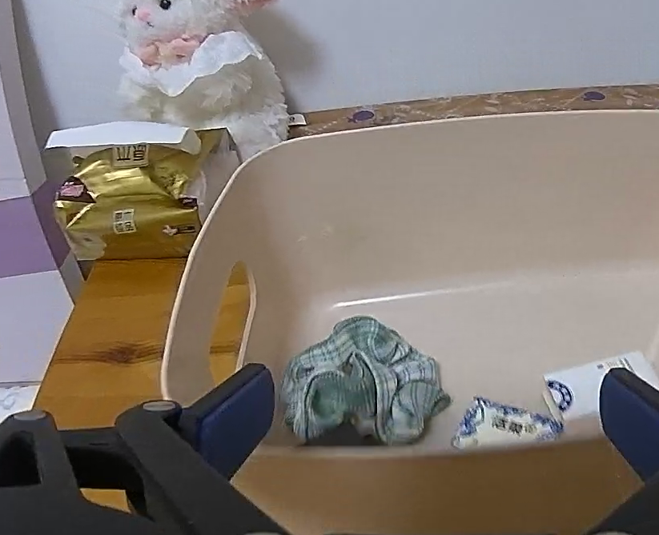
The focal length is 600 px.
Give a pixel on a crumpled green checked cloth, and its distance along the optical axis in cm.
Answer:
(363,378), 29.6 cm

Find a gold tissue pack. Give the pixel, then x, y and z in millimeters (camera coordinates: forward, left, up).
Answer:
(130,198), at (459, 160, 52)

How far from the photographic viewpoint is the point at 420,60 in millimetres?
606

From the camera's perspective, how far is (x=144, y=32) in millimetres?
478

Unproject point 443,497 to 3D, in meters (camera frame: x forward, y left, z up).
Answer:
(0.183, -0.035, -0.075)

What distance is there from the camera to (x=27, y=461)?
0.092 m

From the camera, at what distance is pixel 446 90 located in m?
0.626

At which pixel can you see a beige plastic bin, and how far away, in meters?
[519, 142], 0.324 meters

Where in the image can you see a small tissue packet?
[507, 422]

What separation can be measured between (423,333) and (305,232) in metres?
0.094

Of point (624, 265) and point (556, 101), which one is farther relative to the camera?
point (556, 101)

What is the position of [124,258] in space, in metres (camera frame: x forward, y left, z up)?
(0.482, 0.172, 0.006)

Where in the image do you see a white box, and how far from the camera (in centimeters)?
(579, 382), 29.3 centimeters

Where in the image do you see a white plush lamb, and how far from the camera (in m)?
(198, 46), 0.482 m

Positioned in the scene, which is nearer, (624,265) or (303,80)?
(624,265)

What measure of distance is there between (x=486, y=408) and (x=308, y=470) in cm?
13.8

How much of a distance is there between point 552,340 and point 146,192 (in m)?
0.321

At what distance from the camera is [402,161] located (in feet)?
1.104

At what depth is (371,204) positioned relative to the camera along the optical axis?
35.3 cm

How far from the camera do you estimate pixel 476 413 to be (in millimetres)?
287

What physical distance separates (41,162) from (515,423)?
22.91 inches

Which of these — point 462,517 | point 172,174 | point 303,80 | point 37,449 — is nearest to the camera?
point 37,449

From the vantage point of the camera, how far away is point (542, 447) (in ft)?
0.524
